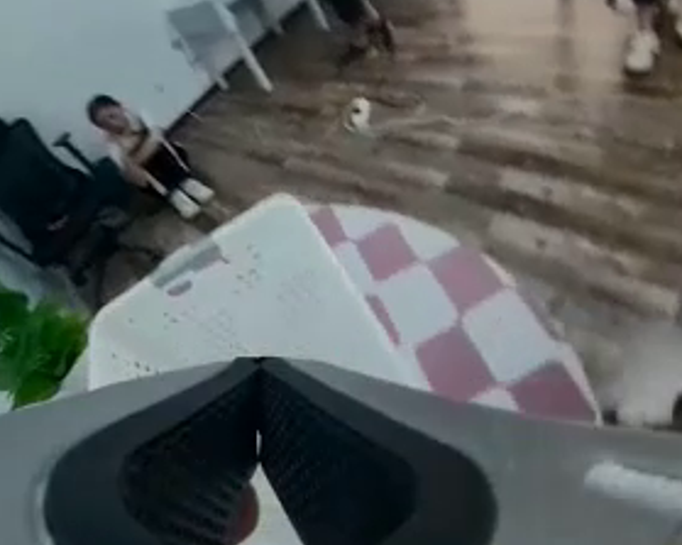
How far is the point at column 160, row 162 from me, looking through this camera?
1.72 m
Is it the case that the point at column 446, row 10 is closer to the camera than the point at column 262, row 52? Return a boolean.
True
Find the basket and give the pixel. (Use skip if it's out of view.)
column 223, row 284
